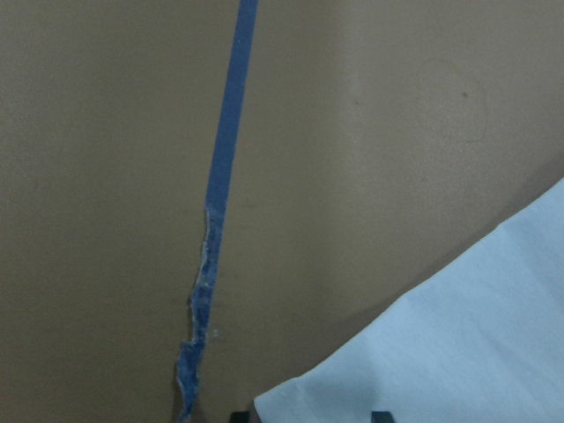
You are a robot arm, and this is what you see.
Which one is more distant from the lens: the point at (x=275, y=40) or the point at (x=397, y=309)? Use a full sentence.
Measured from the camera, the farther of the point at (x=275, y=40) and the point at (x=397, y=309) is the point at (x=275, y=40).
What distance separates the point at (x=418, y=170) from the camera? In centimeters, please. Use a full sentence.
The distance between the camera and the point at (x=418, y=170) comes out to 20 cm.
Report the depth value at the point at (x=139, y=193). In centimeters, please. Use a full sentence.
The point at (x=139, y=193) lies at roughly 19 cm from the camera.
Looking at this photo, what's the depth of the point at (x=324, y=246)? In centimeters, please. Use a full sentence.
The point at (x=324, y=246) has a depth from the camera of 19 cm.
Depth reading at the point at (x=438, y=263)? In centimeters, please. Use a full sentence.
The point at (x=438, y=263) has a depth from the camera of 19 cm.
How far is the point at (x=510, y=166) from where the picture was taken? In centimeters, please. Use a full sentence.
The point at (x=510, y=166) appears at a camera distance of 21 cm.
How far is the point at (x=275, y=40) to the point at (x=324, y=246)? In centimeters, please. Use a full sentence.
The actual distance between the point at (x=275, y=40) and the point at (x=324, y=246) is close to 11 cm.
